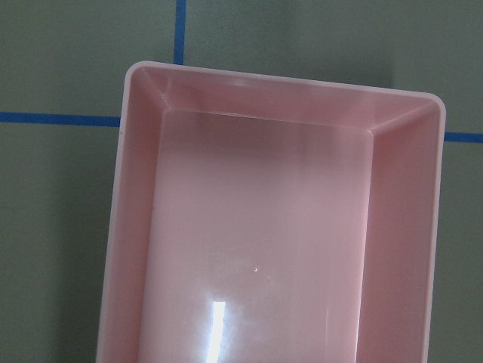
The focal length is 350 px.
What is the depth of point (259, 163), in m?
0.358
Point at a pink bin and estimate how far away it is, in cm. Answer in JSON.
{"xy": [132, 228], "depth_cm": 29.7}
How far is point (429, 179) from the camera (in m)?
0.281
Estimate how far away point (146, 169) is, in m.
0.317
